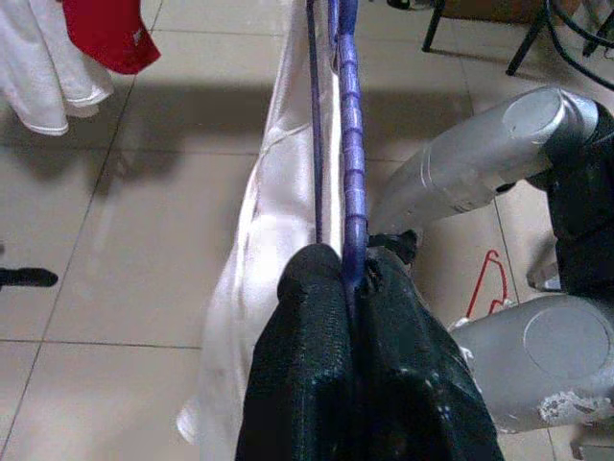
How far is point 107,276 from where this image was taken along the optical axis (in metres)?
0.926

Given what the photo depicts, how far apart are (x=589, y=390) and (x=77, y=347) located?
0.930 metres

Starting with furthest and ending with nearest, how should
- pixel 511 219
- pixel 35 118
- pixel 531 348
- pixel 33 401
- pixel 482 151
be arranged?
1. pixel 511 219
2. pixel 33 401
3. pixel 35 118
4. pixel 482 151
5. pixel 531 348

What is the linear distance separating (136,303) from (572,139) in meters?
0.884

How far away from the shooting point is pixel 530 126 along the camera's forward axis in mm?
374

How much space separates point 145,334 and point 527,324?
2.635ft

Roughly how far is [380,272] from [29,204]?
1186 mm

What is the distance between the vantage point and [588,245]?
1.029 ft

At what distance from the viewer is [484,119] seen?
0.417 metres

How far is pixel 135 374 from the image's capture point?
2.735 ft

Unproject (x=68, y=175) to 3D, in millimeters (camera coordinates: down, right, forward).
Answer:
(-151, -654, 1044)

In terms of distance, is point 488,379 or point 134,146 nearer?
point 488,379

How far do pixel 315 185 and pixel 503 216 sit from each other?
1020mm

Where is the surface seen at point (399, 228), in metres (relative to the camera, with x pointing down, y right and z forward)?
(-0.004, 0.134, 0.574)

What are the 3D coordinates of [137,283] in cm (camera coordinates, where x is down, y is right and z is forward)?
(12.7, -41.0, 92.1)

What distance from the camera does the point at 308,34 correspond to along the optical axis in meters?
0.172

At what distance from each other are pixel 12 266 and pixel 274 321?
3.645 ft

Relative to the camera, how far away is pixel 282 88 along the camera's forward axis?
0.185 meters

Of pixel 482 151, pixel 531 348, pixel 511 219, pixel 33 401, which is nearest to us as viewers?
pixel 531 348

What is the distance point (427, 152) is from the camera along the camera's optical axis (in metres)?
0.476

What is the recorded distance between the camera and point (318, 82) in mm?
164

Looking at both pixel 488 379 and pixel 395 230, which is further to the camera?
pixel 395 230

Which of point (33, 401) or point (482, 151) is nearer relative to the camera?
point (482, 151)
